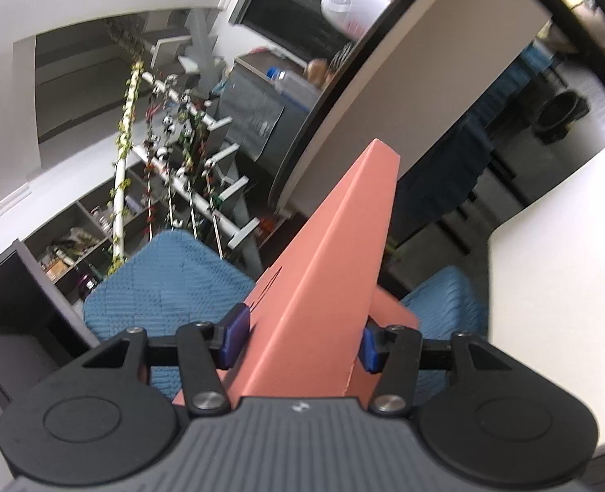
Prompt: Estimate, in the real 3D scene, the distance from the point at (387, 43) to the white worktop at (565, 262). It may not be in the frame, in which case answer "unknown".
Response: It's about 14.1 in.

Prompt: Find a blue textured cushion and give the pixel. It may not be in the frame, in which case answer "unknown".
Response: (157, 286)

Prompt: what's the real distance the point at (82, 99) to the point at (534, 359)
Response: 128.2 in or so.

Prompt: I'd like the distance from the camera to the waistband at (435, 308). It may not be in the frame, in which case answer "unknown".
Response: unknown

